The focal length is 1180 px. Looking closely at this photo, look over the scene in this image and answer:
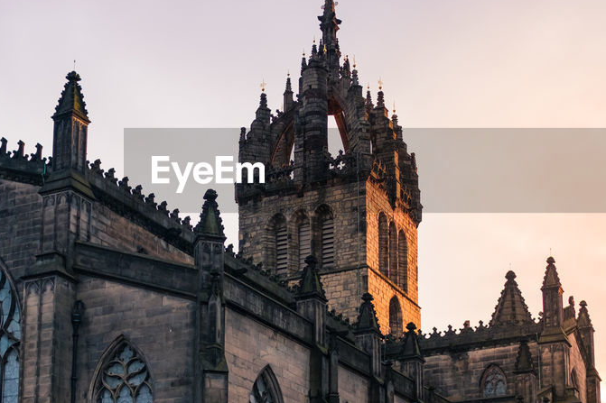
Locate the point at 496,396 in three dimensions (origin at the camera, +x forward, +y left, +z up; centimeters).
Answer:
(5556, -903, -911)

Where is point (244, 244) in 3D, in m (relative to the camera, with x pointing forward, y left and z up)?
(66.70, 3.31, -2.44)

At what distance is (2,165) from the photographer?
3681 centimetres

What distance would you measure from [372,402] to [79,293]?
44.2ft

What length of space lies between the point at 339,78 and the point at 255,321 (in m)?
36.7

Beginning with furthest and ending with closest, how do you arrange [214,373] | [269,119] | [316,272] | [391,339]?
[269,119]
[391,339]
[316,272]
[214,373]

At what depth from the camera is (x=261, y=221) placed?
2615 inches

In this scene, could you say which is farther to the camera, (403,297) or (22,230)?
(403,297)

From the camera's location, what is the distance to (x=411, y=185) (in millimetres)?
70907

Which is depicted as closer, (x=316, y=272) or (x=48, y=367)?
(x=48, y=367)

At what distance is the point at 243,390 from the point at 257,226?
32.4 metres

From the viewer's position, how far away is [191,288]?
32.9m

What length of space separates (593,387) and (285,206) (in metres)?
19.3

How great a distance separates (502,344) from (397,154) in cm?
1624

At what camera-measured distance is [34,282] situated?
112 feet

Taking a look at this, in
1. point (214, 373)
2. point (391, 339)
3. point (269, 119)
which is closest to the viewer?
point (214, 373)

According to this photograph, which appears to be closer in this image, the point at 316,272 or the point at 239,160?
the point at 316,272

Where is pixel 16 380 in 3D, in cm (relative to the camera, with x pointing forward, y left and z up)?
(3483, 841, -527)

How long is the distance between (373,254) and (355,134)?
691 cm

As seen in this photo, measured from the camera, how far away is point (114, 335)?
33.5 metres

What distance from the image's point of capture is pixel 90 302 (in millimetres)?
34154

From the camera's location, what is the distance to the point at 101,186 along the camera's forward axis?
37.1 m

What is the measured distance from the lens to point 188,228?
136 feet
